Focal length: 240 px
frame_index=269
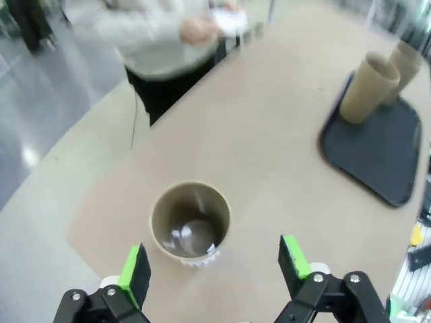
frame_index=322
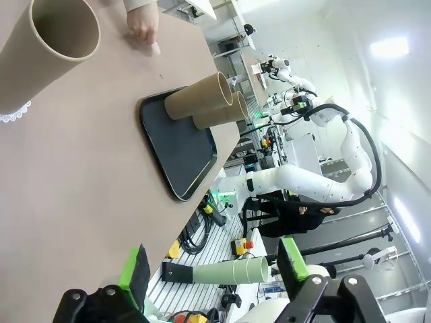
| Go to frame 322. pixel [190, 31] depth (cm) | 91 |
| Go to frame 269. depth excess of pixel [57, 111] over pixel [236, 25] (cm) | 108 |
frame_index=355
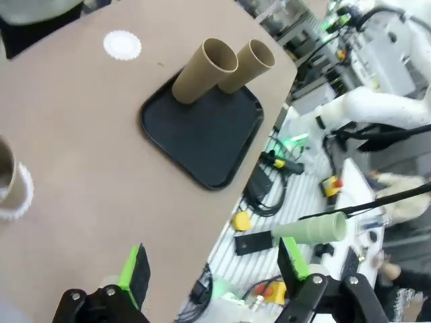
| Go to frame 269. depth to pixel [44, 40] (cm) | 182 |
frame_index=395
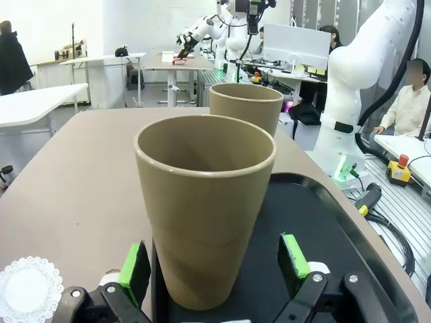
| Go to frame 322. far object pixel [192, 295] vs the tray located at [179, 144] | pixel [192, 295] |
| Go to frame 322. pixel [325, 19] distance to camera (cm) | 410 |
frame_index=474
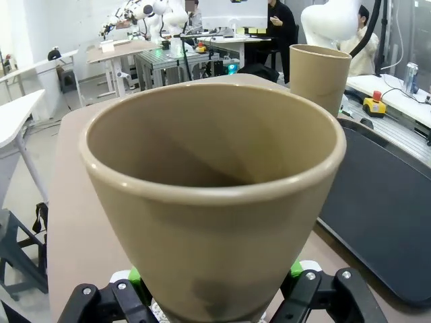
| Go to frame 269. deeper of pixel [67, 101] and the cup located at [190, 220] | pixel [67, 101] |
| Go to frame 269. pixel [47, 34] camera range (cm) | 180 |
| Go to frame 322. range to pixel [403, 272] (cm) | 234 |
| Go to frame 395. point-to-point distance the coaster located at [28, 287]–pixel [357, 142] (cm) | 82 |
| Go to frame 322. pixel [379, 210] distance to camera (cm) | 353 |
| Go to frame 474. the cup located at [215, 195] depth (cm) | 5 |
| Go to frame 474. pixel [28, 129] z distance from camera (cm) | 271 |
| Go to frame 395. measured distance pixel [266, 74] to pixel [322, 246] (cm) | 205 |
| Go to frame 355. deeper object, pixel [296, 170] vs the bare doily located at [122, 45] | pixel [296, 170] |
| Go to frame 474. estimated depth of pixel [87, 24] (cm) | 371 |
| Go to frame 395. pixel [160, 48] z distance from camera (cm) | 453 |
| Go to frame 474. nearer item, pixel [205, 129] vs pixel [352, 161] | pixel [205, 129] |
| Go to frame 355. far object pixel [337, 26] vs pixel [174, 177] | pixel [337, 26] |
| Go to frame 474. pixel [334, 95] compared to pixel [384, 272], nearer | pixel [384, 272] |
